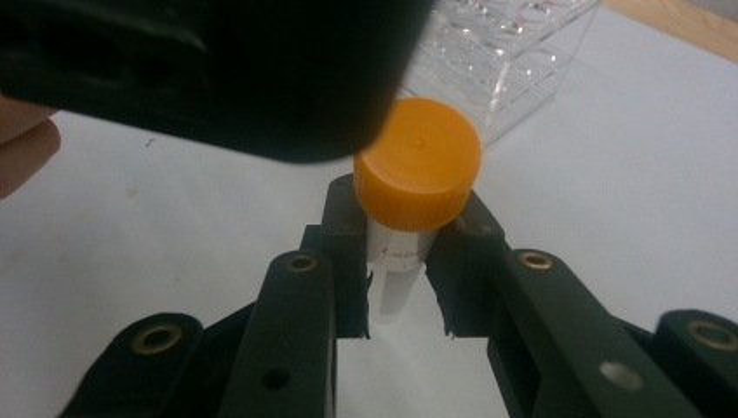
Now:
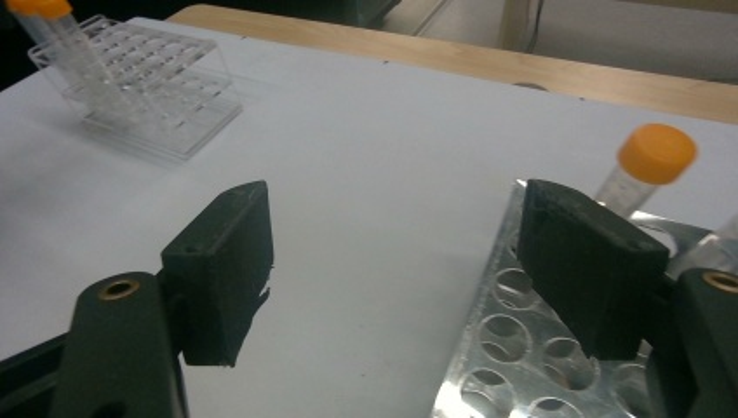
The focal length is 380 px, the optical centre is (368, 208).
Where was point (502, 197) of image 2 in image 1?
out of view
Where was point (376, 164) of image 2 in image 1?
out of view
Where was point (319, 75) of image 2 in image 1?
[665, 77]
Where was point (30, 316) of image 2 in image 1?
hidden
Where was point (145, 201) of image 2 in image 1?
hidden
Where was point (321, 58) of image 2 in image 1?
[665, 48]
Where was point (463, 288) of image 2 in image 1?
out of view
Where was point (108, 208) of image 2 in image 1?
hidden
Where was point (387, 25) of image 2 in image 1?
out of view
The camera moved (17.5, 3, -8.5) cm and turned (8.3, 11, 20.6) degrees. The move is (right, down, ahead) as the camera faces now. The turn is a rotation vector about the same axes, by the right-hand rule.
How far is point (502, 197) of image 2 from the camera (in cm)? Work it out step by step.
Match in image 1: out of view, so can't triangulate
Depth by eye ≈ 28.3 cm
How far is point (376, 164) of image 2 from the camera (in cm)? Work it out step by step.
Match in image 1: out of view, so can't triangulate
Depth by eye ≈ 31.6 cm
